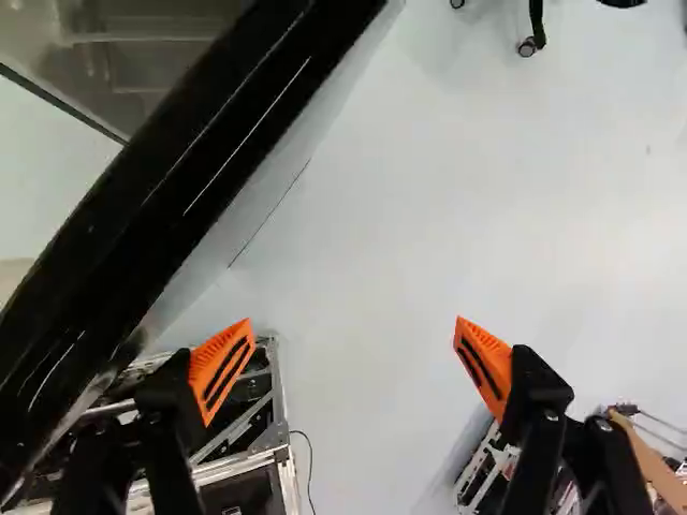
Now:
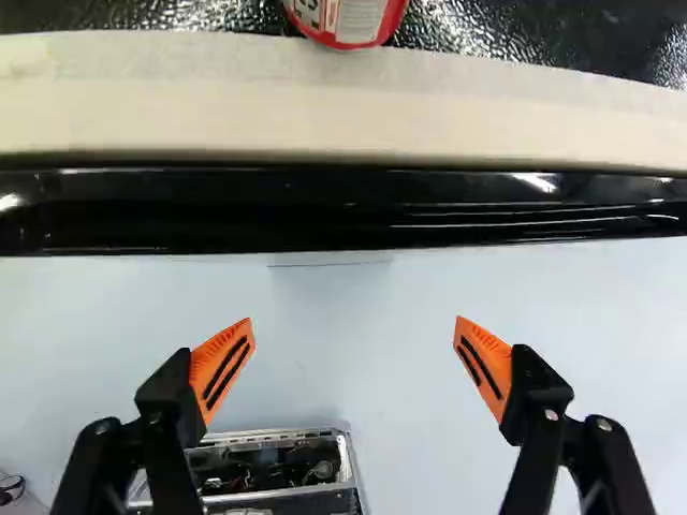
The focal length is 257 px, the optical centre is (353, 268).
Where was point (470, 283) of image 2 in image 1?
[390, 185]
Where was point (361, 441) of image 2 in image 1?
[294, 349]
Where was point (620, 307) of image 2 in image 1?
[532, 203]
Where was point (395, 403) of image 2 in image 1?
[324, 310]
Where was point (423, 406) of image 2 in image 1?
[352, 309]
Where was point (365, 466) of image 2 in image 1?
[302, 371]
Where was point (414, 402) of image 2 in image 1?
[344, 307]
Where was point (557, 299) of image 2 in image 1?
[474, 198]
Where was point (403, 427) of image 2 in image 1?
[334, 331]
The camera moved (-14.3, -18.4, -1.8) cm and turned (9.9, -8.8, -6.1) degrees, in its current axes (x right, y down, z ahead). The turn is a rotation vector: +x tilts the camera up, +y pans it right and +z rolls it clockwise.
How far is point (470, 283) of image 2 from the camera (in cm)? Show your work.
In image 1: (390, 185)
Lens distortion: small
Without the rotation = (390, 185) rotated by (-9.9, 8.8, 6.1) degrees = (436, 236)
Shift in y = 236 - 283 = -47 px
Pixels from centre = 236 - 268 = -32 px
Depth = (focal length × move down - pixels from centre × move ahead) / shift = (257 × (-18.4) - (-32) × (-1.8)) / (-47) = (-4728.8 - 57.6) / (-47) = -4786.4 / (-47) = 101.8 cm
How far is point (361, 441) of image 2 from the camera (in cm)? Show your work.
In image 1: (294, 349)
Lens distortion: small
Without the rotation = (294, 349) rotated by (-9.9, 8.8, 6.1) degrees = (321, 393)
Shift in y = 393 - 441 = -48 px
Pixels from centre = 393 - 268 = 125 px
Depth = (focal length × move down - pixels from centre × move ahead) / shift = (257 × (-18.4) - 125 × (-1.8)) / (-48) = (-4728.8 - (-225)) / (-48) = -4503.8 / (-48) = 93.8 cm
